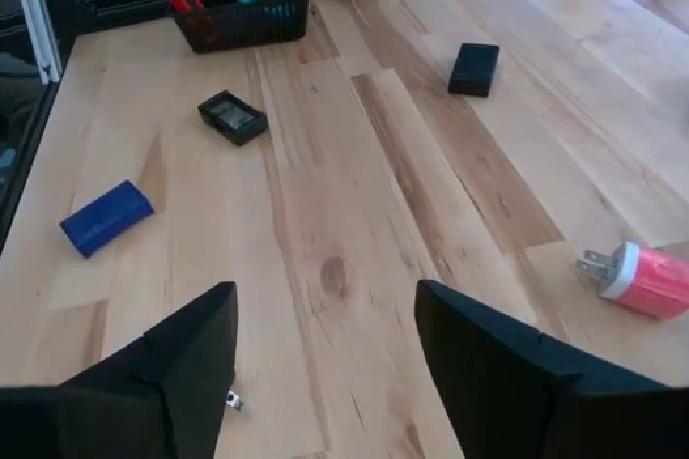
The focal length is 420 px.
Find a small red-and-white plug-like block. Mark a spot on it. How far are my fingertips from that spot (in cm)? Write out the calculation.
Where the fingertips would meet: pixel (336, 295), depth ≈ 10.9 cm
Small red-and-white plug-like block: pixel (650, 280), depth ≈ 22.2 cm
Ahead = object depth - fingertip depth = 22.2 - 10.9 = 11.3 cm
Right of the fingertips ≈ 17.8 cm
Down from the fingertips ≈ 1.2 cm
Straight-line distance = √(ahead² + right² + down²) = √(11.3² + 17.8² + 1.2²) = 21.1 cm
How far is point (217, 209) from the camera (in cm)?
33.1
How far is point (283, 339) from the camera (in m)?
0.258
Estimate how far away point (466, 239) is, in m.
0.285
